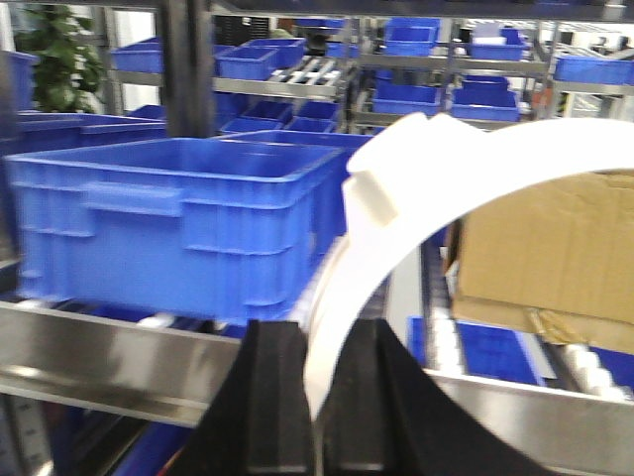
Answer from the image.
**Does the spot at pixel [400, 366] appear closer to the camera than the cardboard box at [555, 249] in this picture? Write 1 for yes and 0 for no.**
1

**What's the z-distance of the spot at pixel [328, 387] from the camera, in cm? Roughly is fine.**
~10 cm.

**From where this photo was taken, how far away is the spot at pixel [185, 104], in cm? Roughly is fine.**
~101 cm.

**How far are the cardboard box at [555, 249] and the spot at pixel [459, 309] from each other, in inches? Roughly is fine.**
~5 in.

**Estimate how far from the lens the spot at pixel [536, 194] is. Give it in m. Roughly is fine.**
~0.54 m.

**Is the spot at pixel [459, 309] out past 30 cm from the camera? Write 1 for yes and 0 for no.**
1

